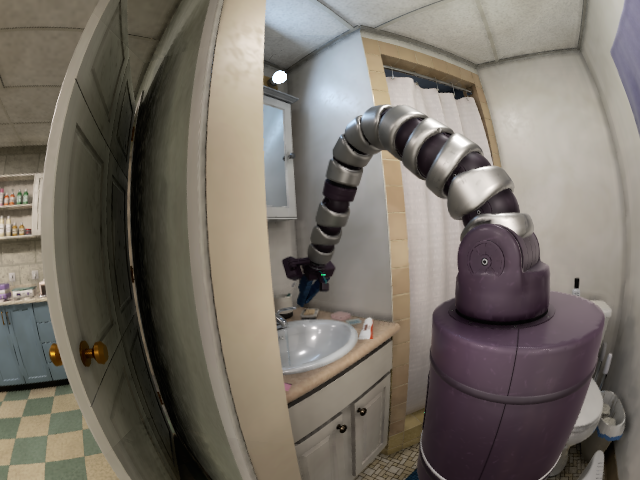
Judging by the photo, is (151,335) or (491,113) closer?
(151,335)

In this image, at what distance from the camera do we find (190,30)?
0.517 meters

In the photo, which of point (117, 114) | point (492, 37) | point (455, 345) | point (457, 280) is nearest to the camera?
point (455, 345)

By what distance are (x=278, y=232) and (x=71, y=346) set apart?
1045mm

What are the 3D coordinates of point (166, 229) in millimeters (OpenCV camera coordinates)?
(-376, -26, 563)

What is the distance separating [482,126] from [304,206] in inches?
44.36

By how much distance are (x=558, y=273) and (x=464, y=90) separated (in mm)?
1190

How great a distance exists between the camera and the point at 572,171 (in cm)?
91.2

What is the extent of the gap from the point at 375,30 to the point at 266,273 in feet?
4.246

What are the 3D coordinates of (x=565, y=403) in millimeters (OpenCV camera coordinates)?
(294, 196, 166)

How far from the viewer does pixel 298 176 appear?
1333 mm

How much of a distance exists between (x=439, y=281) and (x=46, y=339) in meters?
2.966

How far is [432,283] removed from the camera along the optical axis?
1.137 metres

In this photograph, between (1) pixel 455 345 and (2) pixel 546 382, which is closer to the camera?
(2) pixel 546 382

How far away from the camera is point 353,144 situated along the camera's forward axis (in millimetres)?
574

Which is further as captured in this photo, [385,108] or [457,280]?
[385,108]

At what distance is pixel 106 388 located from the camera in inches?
17.03

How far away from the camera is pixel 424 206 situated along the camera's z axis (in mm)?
1095

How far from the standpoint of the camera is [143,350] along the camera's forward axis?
107.6cm

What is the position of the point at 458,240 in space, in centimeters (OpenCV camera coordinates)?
(69.0, 0.2, 117.4)

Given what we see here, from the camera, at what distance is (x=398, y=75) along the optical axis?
1.396 meters

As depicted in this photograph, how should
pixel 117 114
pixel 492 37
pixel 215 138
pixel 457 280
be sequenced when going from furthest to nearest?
pixel 492 37 > pixel 117 114 > pixel 215 138 > pixel 457 280

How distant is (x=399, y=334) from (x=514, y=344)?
33.54 inches
